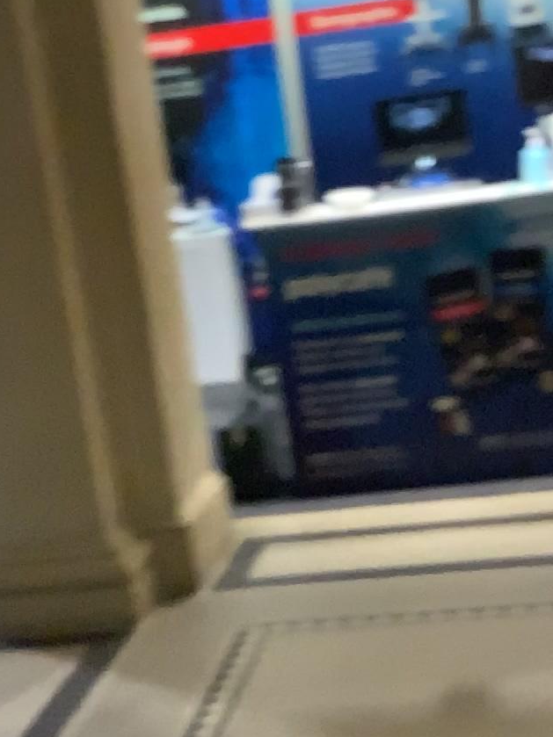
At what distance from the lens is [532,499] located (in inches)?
186

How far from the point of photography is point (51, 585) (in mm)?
4564

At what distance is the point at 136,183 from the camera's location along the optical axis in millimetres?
4585

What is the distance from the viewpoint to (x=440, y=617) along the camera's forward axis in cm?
411

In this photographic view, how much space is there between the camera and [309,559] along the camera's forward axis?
4.69m

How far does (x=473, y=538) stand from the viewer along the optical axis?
15.2 feet

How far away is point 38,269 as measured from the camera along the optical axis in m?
4.48

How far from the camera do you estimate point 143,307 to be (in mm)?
4631
